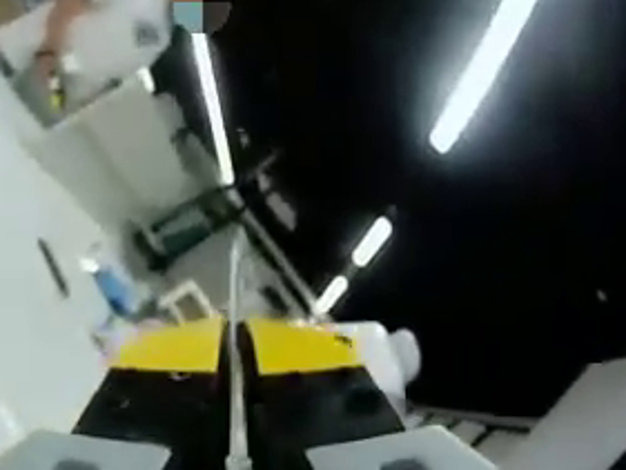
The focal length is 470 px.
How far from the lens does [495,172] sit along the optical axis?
3046 mm

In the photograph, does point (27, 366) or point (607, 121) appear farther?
point (607, 121)

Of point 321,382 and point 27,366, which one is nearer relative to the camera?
point 321,382

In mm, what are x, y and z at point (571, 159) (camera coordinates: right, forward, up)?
(1543, 2493, 343)

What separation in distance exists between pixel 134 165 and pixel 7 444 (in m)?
1.253

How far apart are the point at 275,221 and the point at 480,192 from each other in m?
2.907

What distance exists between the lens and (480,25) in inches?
92.69

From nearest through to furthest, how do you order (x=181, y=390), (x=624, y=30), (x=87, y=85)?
1. (x=181, y=390)
2. (x=87, y=85)
3. (x=624, y=30)

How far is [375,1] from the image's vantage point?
2.818m

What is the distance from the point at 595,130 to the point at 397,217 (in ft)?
7.230

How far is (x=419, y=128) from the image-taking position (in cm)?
333.3

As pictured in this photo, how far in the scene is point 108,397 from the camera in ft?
0.249

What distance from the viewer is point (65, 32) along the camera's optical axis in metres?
1.350

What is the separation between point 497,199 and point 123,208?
2.532 metres

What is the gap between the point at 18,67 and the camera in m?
1.282

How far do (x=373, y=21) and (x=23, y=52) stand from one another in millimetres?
2353

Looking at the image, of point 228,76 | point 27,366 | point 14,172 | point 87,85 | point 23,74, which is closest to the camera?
point 27,366

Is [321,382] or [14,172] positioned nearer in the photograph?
[321,382]

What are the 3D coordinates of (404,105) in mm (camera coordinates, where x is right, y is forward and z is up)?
(676, 3299, 900)

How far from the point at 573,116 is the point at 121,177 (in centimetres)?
229.0

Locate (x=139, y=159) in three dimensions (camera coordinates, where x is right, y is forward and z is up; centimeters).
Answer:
(-55.3, 143.0, 23.2)

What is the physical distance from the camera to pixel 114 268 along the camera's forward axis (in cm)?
123.1

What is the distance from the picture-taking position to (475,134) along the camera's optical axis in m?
2.965
